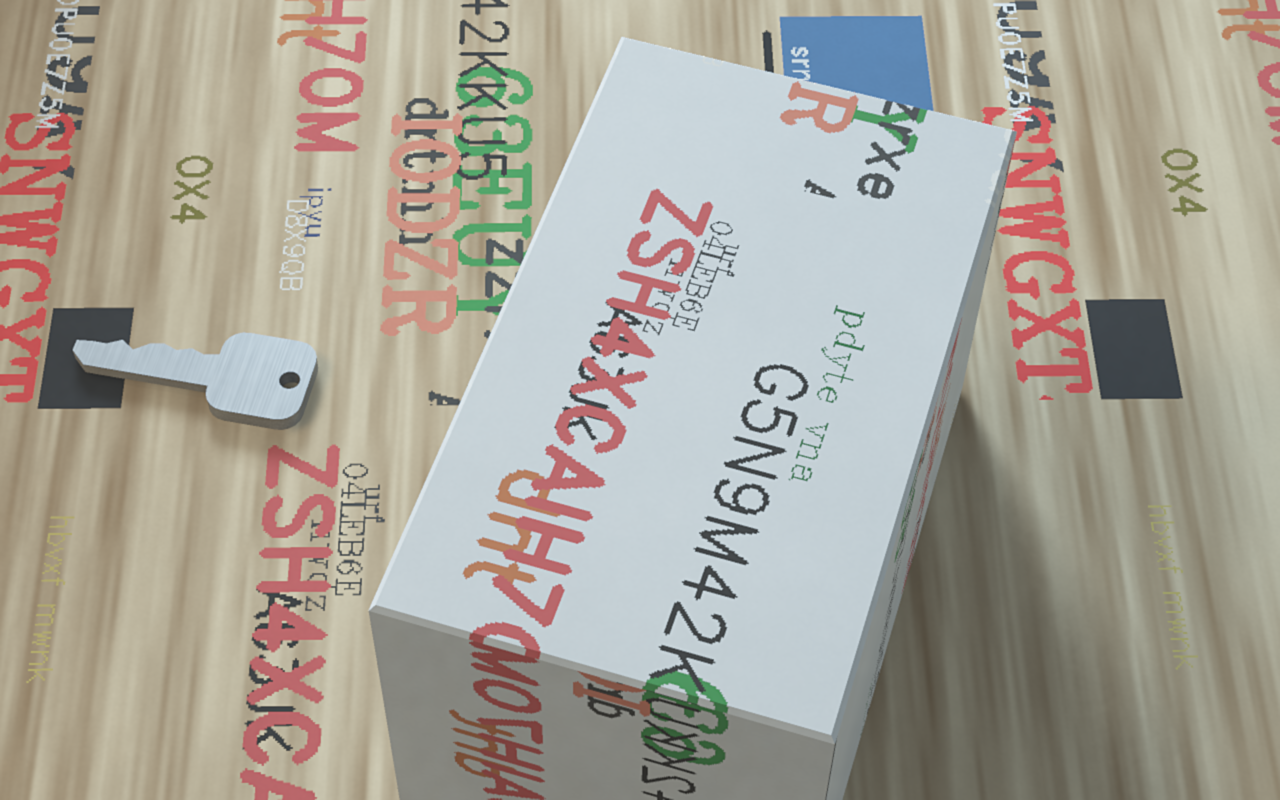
How do the box at pixel (693, 448) and the key at pixel (222, 376) compare, which is closer to the camera?
The box.
Straight-line distance, the key at pixel (222, 376) to the box at pixel (693, 448)? Measure in centimetres. No need to be exact.
13cm.
How much larger is the depth of pixel (473, 349) than that of pixel (697, 393)? Measure in centimetres. No need to be exact.
9cm.
Q: distance between pixel (1079, 115) and pixel (897, 294)? Measure in centimetres. No need to be exact.
14cm.
Camera distance of pixel (1001, 195)? Measure in centimetres. No need to be exact.
39cm.
What's the depth to pixel (1011, 201)? Measure in centimetres. No need to be exact.
47cm.
Based on this photo, what's the distance between pixel (1001, 195) and pixel (1011, 201)? Measure in centimetres. No need to be exact.
8cm.
